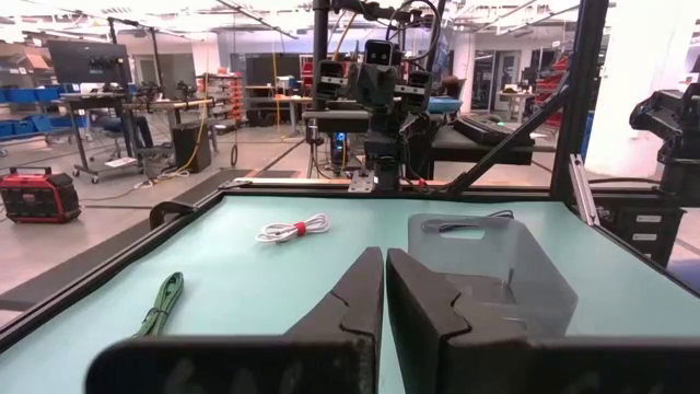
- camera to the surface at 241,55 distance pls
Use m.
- 4.738 m
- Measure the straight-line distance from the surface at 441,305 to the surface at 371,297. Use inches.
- 0.5 in
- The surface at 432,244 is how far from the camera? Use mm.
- 505 mm
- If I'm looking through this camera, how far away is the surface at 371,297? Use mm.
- 72 mm
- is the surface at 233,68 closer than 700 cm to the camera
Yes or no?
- Yes
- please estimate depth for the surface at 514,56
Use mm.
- 4434 mm
